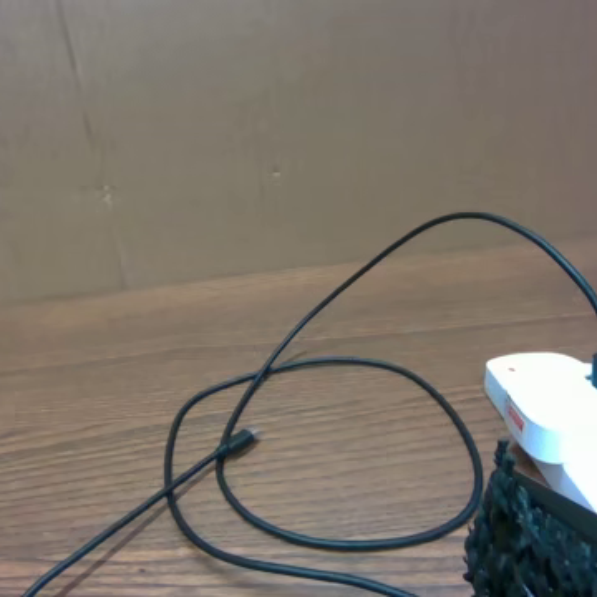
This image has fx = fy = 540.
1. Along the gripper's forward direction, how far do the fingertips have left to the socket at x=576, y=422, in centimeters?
14.8 cm
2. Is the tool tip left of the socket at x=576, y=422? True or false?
True
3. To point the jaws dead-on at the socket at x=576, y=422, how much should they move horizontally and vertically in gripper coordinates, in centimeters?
Right by 17.7 cm and down by 9.8 cm
